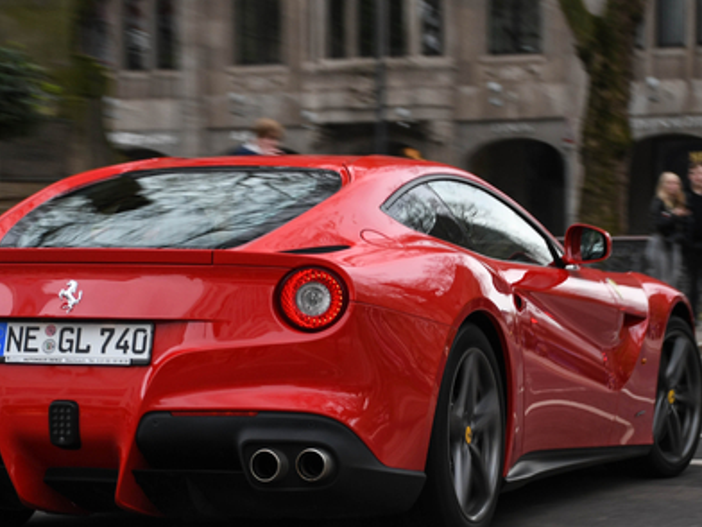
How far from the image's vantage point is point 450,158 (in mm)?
39482

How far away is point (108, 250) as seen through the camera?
17.3ft

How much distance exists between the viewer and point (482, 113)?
39242mm

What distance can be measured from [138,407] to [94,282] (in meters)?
0.42

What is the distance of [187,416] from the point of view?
5.13 meters

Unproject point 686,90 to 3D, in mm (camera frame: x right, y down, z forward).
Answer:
(7326, -3769, 38297)

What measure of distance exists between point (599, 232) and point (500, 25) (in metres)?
32.5

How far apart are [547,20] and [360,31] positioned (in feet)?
14.8

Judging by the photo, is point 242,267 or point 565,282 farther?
point 565,282

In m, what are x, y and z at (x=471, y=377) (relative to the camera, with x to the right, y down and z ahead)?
(0.40, 0.38, 5.83)

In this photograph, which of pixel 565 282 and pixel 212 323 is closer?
pixel 212 323

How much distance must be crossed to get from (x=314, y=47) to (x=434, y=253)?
117ft

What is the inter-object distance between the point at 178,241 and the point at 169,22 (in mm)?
37997

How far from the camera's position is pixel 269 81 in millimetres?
41553

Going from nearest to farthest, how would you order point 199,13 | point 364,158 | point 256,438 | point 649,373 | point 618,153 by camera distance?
point 256,438, point 364,158, point 649,373, point 618,153, point 199,13

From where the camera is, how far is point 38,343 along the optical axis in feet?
17.4

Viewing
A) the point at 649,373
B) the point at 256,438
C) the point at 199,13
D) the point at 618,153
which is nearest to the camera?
the point at 256,438

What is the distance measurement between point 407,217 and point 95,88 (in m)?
9.68

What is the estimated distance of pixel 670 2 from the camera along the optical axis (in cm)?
3909

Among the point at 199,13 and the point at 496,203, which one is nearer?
the point at 496,203

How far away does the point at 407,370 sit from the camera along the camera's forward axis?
5355 millimetres

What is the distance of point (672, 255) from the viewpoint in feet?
63.9

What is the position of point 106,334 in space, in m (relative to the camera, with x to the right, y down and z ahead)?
(-0.74, 0.21, 5.25)
